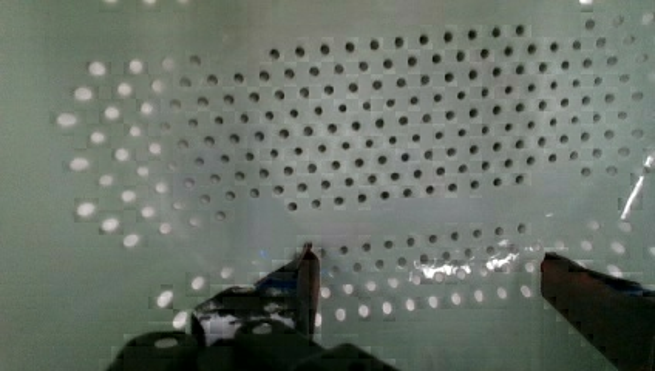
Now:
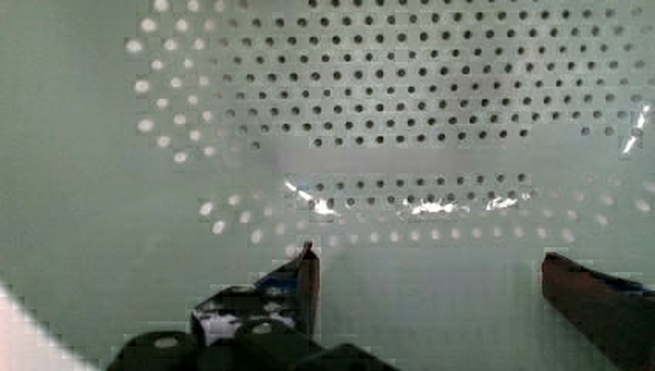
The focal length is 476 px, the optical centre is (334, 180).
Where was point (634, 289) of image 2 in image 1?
on the gripper
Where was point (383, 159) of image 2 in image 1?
out of view
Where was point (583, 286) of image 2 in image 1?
on the gripper
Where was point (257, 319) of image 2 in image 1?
on the gripper
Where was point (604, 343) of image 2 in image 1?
on the gripper
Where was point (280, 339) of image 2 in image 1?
on the gripper
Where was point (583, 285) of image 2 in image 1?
on the gripper
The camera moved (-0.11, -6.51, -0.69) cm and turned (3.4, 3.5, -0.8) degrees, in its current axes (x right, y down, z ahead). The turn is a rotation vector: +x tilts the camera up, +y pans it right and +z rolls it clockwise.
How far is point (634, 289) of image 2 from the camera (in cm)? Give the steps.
In image 1: it moves with the camera, so can't triangulate
Depth ≈ 12.9 cm
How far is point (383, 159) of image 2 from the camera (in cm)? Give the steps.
In image 1: out of view, so can't triangulate
Depth ≈ 18.4 cm
